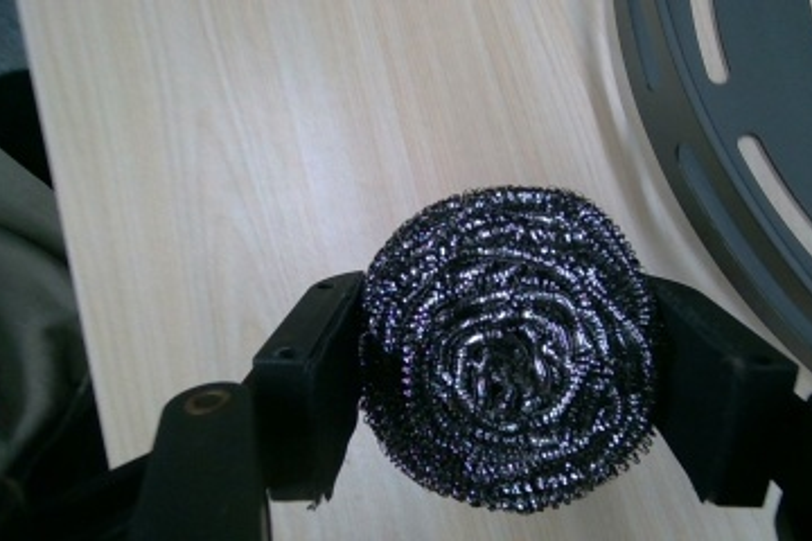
How far should the round steel-wool scourer seen at [508, 298] move left/right, up/down and forward/back, in the camera's frame, to reach where the dark slotted corner tray seen at [797, 77] is? -> right 11.5 centimeters, up 7.3 centimeters and forward 10.4 centimeters
is a 7 centimeters opening between the fingers wide enough for the round steel-wool scourer? -> yes
